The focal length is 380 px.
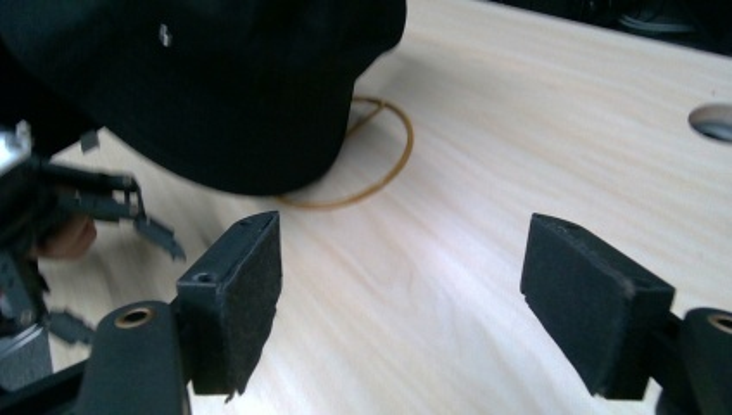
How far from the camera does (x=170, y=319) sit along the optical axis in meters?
0.062

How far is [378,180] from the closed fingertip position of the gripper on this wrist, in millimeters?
225

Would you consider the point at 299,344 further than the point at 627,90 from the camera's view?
No

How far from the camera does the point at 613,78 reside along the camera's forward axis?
0.344 meters

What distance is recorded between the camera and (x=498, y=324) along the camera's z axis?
23.6cm

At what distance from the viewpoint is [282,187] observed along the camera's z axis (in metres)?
0.312

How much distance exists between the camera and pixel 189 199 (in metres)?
0.383

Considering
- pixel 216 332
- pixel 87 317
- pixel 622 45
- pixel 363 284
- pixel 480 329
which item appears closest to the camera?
pixel 216 332

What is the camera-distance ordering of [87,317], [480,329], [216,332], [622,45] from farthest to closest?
[622,45], [87,317], [480,329], [216,332]

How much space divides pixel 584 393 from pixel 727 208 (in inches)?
6.39

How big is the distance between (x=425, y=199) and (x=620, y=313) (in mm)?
245

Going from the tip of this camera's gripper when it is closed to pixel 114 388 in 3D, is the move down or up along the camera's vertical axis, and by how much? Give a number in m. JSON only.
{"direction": "down", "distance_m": 0.017}

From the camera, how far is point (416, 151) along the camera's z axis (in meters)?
0.346

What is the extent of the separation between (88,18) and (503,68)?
1.157ft

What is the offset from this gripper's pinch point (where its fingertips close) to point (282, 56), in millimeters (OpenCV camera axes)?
(-54, -89, 93)

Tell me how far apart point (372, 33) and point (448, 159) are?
0.133 meters

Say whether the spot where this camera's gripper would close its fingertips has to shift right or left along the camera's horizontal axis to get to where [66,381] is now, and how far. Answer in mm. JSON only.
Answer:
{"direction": "left", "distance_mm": 54}

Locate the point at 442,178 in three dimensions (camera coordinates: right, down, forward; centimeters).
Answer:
(6.6, -2.4, 31.9)

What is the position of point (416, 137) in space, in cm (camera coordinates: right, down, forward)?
(4.9, -6.6, 35.7)

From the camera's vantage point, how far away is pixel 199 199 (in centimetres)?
37.9

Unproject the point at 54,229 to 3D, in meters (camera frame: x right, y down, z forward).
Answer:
(-0.223, 0.016, 0.267)

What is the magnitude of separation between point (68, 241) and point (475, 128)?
1.139ft

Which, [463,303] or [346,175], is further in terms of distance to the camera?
[346,175]

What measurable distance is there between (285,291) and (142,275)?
14.6 cm

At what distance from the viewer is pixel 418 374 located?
0.229 m

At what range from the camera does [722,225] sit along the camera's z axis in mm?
240
